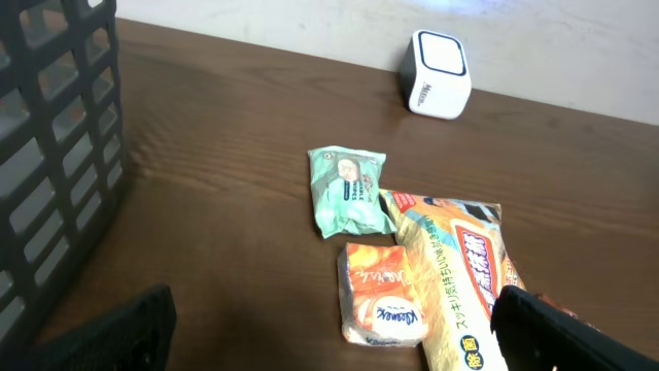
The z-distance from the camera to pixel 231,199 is 30.1 cm.
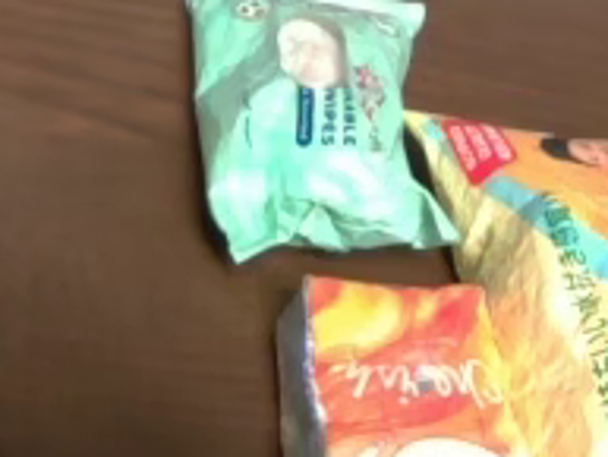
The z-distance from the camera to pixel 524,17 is 41.8 cm.
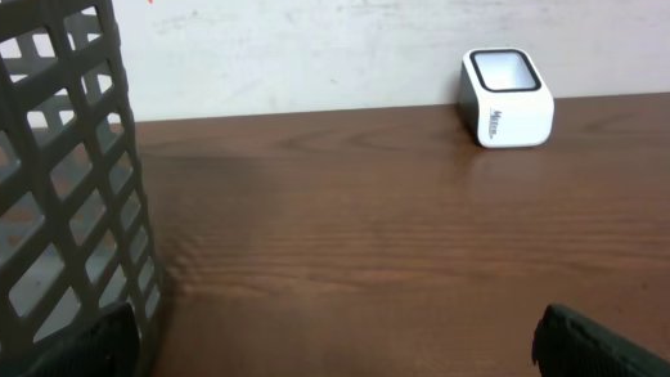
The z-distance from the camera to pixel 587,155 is 48.1 cm.
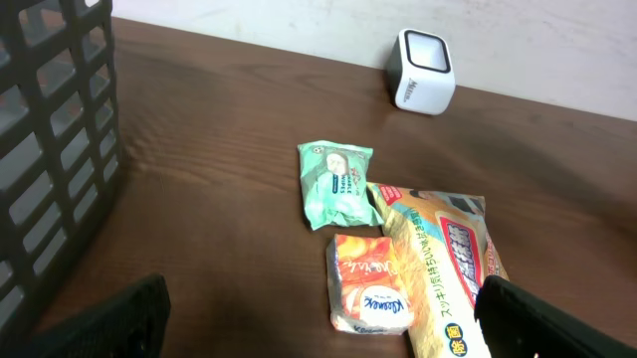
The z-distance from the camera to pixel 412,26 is 54.7 cm.
